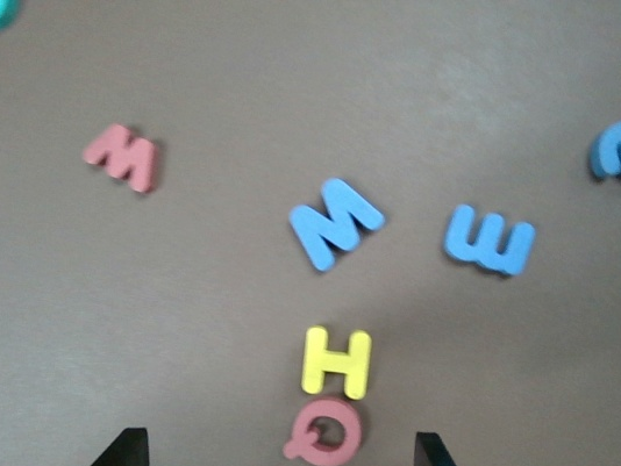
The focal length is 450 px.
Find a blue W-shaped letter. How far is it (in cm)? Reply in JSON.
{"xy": [347, 206], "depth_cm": 20.7}
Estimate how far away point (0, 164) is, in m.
0.229
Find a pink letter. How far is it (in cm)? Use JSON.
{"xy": [305, 446], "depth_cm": 21.5}
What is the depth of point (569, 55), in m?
0.202
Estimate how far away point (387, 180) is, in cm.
21.2
